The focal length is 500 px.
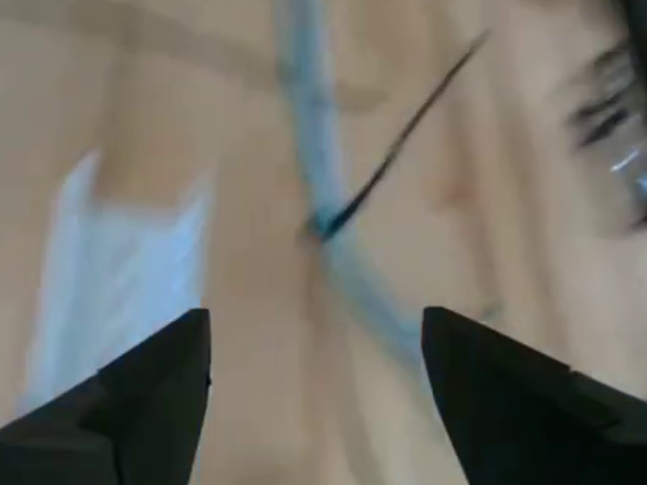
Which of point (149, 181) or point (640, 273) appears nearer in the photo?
point (149, 181)

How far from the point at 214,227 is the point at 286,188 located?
0.048 m

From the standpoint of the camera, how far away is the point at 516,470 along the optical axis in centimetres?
7.5

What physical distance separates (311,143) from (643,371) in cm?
25.9

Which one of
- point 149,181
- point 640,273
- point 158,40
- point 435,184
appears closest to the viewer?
point 149,181

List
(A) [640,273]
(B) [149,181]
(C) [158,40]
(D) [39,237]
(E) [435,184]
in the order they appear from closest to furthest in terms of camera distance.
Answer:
(D) [39,237], (B) [149,181], (C) [158,40], (E) [435,184], (A) [640,273]

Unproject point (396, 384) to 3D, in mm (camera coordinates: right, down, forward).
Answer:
(37, 73, 258)

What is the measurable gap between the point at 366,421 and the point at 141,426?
7.86 inches

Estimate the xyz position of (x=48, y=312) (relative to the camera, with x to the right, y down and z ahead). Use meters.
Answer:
(-0.117, 0.030, 0.198)

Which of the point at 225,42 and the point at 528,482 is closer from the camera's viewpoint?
the point at 528,482

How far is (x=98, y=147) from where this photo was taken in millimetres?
231

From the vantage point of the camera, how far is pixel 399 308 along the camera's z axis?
0.900 feet

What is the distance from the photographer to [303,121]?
0.288 metres

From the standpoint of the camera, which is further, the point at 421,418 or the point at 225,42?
the point at 225,42

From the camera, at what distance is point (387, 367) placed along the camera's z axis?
0.259 m

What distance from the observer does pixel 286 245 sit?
258 millimetres

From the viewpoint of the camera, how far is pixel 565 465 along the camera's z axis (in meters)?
0.065

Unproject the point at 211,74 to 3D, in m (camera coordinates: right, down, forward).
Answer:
(-0.063, -0.094, 0.272)

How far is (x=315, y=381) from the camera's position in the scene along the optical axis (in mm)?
240

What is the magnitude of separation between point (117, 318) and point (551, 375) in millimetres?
182

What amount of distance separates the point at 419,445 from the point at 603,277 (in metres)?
0.186

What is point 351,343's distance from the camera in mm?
255

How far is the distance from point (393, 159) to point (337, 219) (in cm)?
6.0
